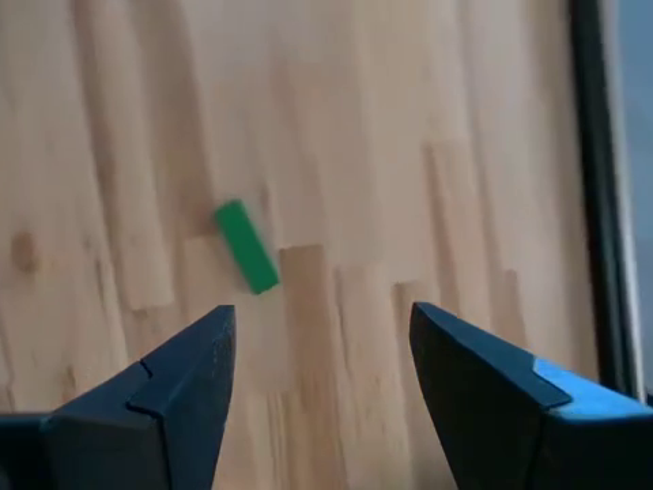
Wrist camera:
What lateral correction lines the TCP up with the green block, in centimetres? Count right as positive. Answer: -3.6
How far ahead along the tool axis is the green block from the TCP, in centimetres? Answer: 22.6
